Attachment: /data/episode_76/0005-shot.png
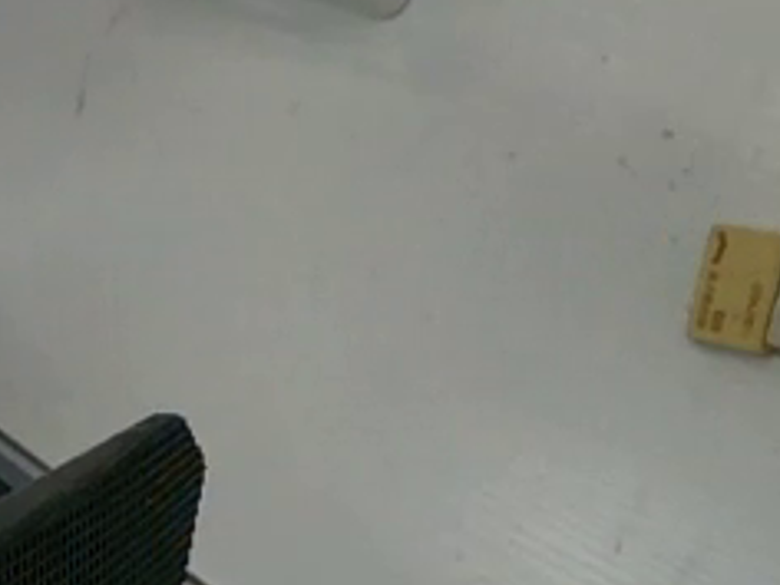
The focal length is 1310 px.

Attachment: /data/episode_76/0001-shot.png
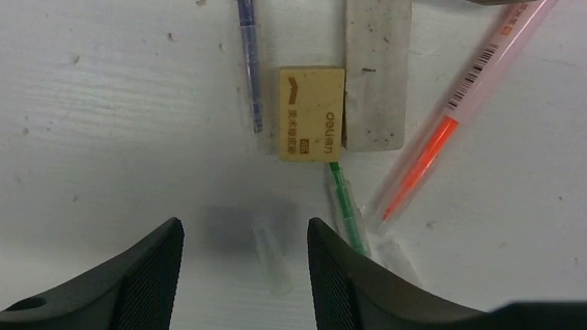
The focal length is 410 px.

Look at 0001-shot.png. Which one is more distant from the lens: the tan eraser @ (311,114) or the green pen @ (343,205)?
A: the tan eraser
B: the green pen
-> B
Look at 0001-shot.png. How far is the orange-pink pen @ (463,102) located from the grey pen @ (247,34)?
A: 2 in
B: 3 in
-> B
